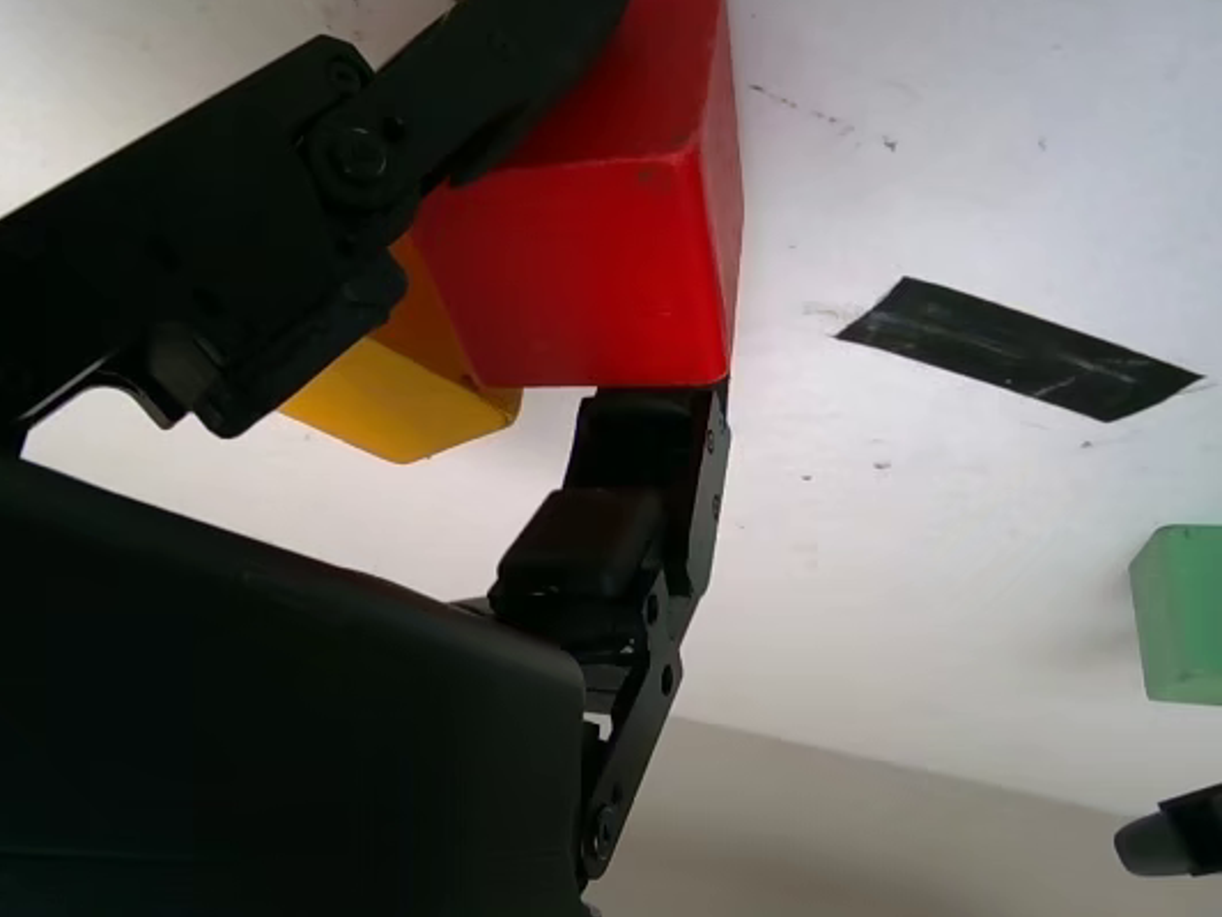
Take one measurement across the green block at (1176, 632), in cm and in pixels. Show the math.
True size ≈ 5.9 cm
Edges: (1176, 527), (1176, 702)
Size in the image = 702 - 527 = 175 px
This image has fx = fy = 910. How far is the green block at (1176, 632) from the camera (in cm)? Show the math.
Distance = focal length * true size / size in the image = 910 * 5.9 / 175 = 30.7 cm
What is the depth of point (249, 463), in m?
0.39
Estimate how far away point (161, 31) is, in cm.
17.5
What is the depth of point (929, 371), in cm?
23.8
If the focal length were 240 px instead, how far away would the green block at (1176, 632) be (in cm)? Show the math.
Distance = focal length * true size / size in the image = 240 * 5.9 / 175 = 8.1 cm
